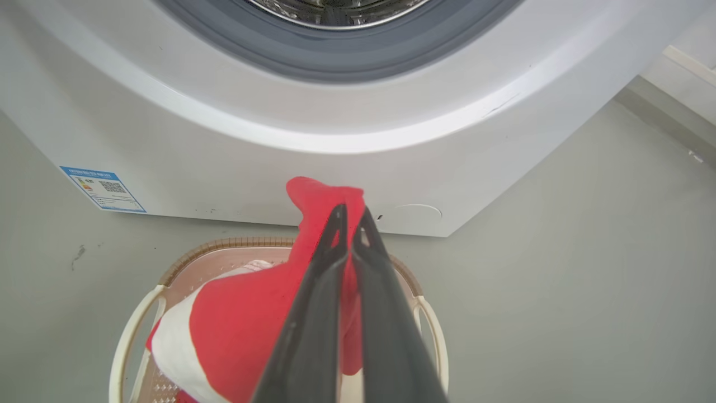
1. Where along the depth axis is the surface at column 569, row 41, counting from the camera, in cm? Just the number.
23.2
2. Is the distance from the camera to the surface at column 135, row 287 smaller than the distance from the camera to the surface at column 320, row 120?
no
3. need distance the surface at column 135, row 287 to the surface at column 320, row 120
Answer in cm. Just the number.
38.7
